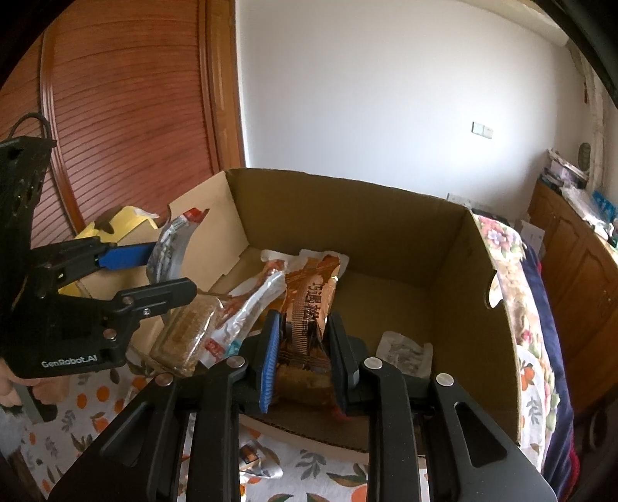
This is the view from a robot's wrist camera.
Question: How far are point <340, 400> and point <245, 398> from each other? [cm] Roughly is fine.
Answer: Estimated: 3 centimetres.

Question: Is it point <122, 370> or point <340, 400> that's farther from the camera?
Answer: I think point <122, 370>.

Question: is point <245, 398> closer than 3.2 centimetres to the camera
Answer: no

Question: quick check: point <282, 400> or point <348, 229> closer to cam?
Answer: The nearer one is point <282, 400>.

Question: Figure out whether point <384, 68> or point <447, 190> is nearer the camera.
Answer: Point <384, 68> is nearer.

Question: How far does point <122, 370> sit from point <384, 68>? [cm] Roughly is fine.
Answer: About 185 centimetres, straight-line.

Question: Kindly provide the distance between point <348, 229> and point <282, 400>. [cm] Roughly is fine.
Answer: My estimate is 19 centimetres.

